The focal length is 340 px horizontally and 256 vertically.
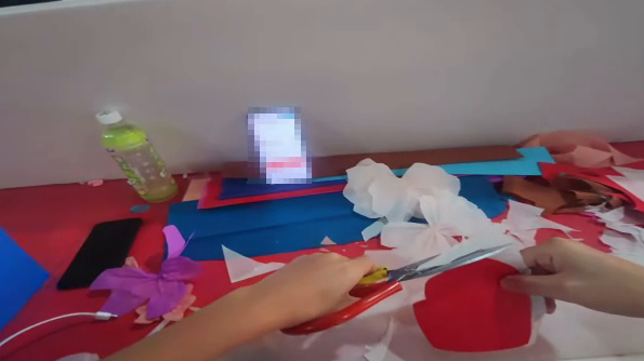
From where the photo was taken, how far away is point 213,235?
507mm

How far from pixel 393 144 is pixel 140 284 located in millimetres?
453

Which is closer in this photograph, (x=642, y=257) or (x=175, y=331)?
(x=175, y=331)

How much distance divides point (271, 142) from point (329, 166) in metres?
0.11

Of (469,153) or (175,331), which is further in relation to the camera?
(469,153)

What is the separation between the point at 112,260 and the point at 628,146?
0.89 meters

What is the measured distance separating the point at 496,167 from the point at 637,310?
13.93 inches

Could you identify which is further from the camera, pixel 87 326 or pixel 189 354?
pixel 87 326

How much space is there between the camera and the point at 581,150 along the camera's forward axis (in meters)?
0.56

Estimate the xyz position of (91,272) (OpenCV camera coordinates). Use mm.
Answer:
(-315, 165, 467)

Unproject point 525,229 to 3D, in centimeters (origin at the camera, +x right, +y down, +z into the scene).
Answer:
(27.0, 8.4, 46.3)

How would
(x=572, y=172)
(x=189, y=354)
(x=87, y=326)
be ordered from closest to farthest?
(x=189, y=354) → (x=87, y=326) → (x=572, y=172)

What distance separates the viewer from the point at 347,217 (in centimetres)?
50.5

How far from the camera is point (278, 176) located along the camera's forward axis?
551 mm

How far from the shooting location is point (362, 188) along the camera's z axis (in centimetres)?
51.0

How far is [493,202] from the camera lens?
1.645ft

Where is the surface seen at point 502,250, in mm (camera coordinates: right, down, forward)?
(148, 76, 288)

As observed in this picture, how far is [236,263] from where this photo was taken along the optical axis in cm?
45.9

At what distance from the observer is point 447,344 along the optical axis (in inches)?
11.75

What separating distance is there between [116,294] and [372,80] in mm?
529

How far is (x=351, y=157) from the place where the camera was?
561 mm

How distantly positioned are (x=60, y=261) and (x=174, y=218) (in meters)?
0.17

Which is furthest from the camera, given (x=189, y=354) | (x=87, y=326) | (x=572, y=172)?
(x=572, y=172)
